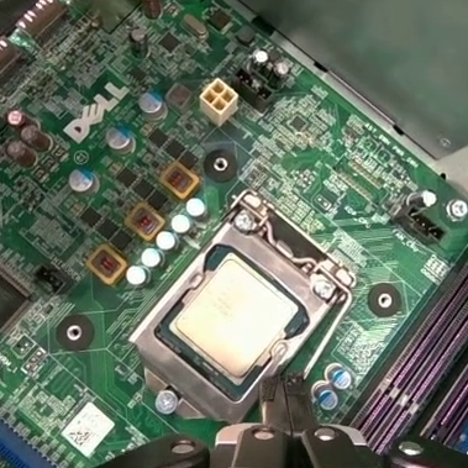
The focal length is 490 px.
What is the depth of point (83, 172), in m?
0.162
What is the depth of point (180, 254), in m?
0.168
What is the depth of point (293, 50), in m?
0.195
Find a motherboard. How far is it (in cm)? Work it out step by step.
Pixel: (161, 219)
Endpoints: (11, 455), (331, 87)
Apparent size = sqrt((331 - 11)**2 + (455 - 87)**2) = 488 px
True size ~ 16.3 cm
Distance = focal length * true size / apparent size = 490 * 16.3 / 488 = 16.4 cm
